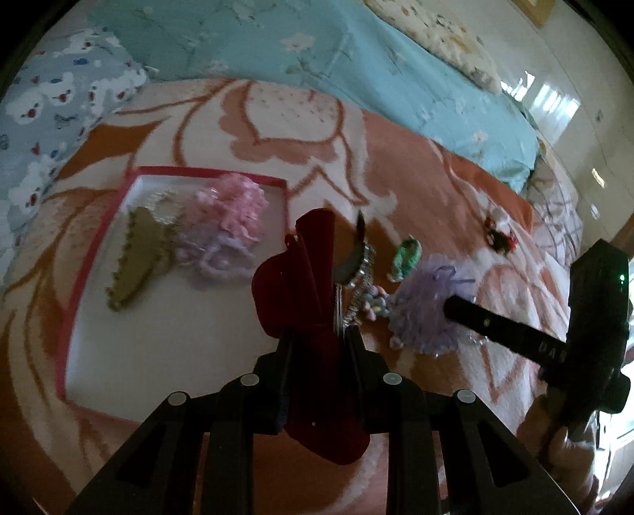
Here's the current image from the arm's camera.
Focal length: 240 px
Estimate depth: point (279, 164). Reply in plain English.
The estimated depth of point (279, 164) from the camera is 356 millimetres.
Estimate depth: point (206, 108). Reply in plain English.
The estimated depth of point (206, 108) from the camera is 348 millimetres.
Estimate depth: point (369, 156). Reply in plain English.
The estimated depth of point (369, 156) from the camera is 454 millimetres.
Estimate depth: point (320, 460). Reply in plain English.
The estimated depth of point (320, 460) from the camera is 167 millimetres.
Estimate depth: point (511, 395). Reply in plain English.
The estimated depth of point (511, 395) from the camera is 233 millimetres.
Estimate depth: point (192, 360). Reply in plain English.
The estimated depth of point (192, 360) from the camera is 179 millimetres.
